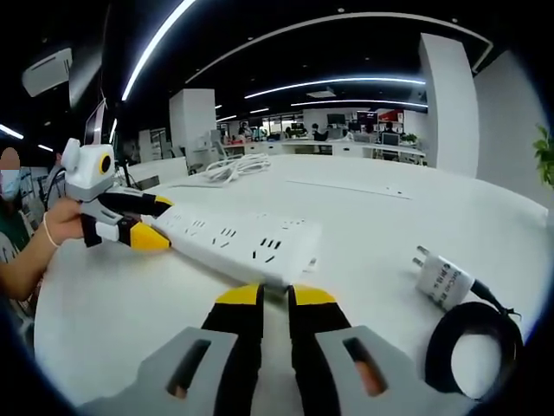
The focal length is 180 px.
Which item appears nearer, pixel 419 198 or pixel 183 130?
pixel 419 198

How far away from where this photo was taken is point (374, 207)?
26.3cm

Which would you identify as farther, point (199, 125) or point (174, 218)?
point (199, 125)

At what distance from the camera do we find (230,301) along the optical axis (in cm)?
8.5

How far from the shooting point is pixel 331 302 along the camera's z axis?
0.083 metres

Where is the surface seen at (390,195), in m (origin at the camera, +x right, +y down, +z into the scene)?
(0.225, -0.023, 0.308)

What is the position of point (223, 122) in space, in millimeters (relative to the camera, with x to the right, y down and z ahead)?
(-1691, -2741, 5313)

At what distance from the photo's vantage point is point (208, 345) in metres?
0.052

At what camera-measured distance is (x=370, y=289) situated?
0.118m

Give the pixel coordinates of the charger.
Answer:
(442, 279)

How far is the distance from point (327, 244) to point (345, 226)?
0.048 meters

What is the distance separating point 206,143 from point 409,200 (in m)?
4.122

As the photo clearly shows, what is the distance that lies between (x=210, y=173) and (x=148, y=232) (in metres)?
0.376

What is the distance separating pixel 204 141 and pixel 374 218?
166.37 inches

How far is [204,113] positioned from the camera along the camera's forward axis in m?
3.820

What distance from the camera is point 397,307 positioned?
3.77 inches

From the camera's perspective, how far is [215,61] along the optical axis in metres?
2.732

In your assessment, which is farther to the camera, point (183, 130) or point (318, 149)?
point (183, 130)
